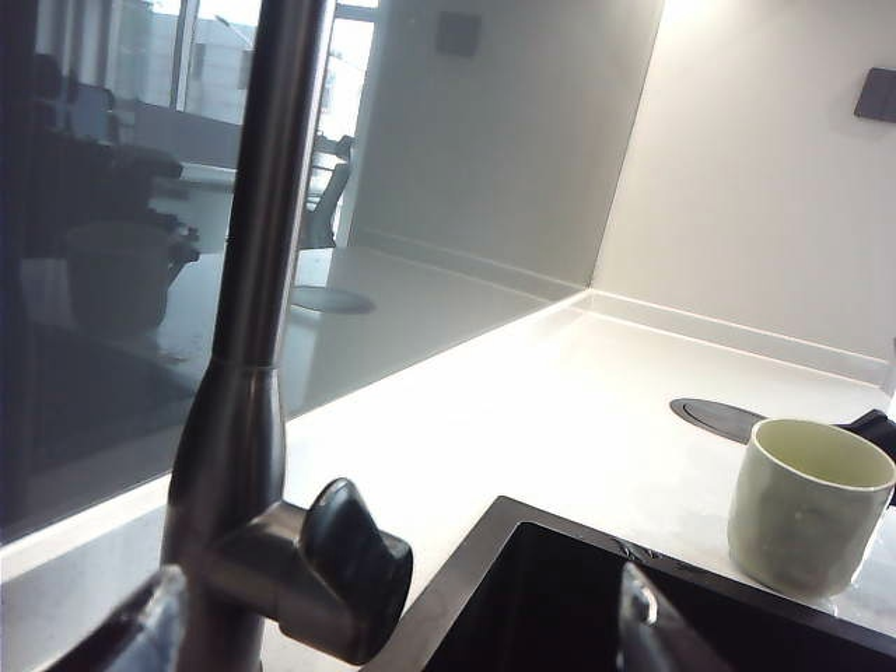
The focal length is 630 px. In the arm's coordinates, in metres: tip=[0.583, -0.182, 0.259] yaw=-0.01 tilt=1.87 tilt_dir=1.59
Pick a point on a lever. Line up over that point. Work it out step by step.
Lever: pixel (343, 567)
Going straight down, the gripper lands: below the picture
Error right in the picture ≈ -0.018 m
Error up in the picture ≈ 0.073 m
Picture right, in the arm's axes = (cos(yaw), sin(yaw)) = (cos(-0.01), sin(-0.01)) = (1.000, -0.010)
Picture up, in the arm's axes = (-sin(yaw), cos(yaw)) = (0.010, 1.000)
Move = error right × picture right + error up × picture up = -0.018 × (1.000, -0.010) + 0.073 × (0.010, 1.000) = (-0.017, 0.073) m
New position = tip + move = (0.583, -0.182) + (-0.017, 0.073) = (0.566, -0.109) m
Length of the move = √((-0.017)² + 0.073²) = 0.075 m
Lined up to begin with (within 0.02 m)? 0.075 ≥ 0.02, so no
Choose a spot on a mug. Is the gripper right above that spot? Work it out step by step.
Mug: pixel (805, 506)
Going straight down, the gripper lands: below the picture
Error right in the picture ≈ 0.244 m
Error up in the picture ≈ 0.295 m
Picture right, in the arm's axes = (cos(yaw), sin(yaw)) = (cos(-0.01), sin(-0.01)) = (1.000, -0.010)
Picture up, in the arm's axes = (-sin(yaw), cos(yaw)) = (0.010, 1.000)
Move = error right × picture right + error up × picture up = 0.244 × (1.000, -0.010) + 0.295 × (0.010, 1.000) = (0.247, 0.293) m
New position = tip + move = (0.583, -0.182) + (0.247, 0.293) = (0.830, 0.111) m
Length of the move = √(0.247² + 0.293²) = 0.383 m
Lined up (within 0.02 m)? 0.383 ≥ 0.02, so no
